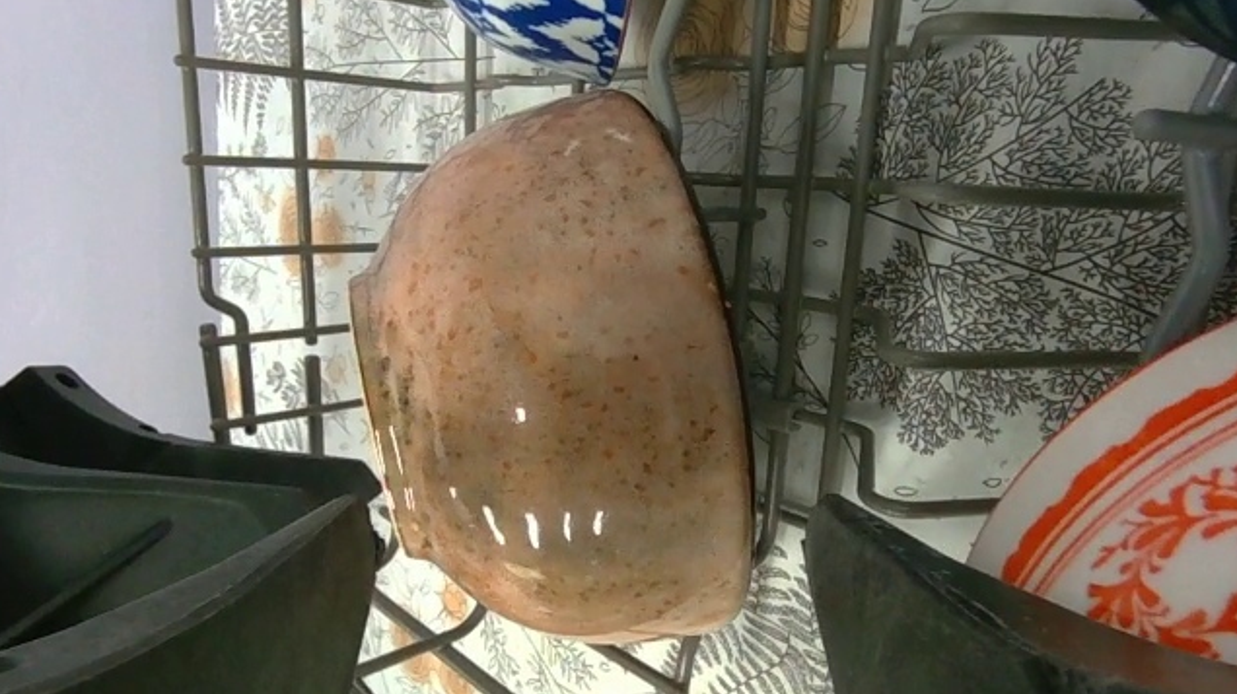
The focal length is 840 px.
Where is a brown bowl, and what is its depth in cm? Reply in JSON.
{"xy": [547, 358], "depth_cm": 14.4}
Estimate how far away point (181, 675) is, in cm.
8.1
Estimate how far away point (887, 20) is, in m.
0.185
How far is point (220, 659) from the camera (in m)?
0.089
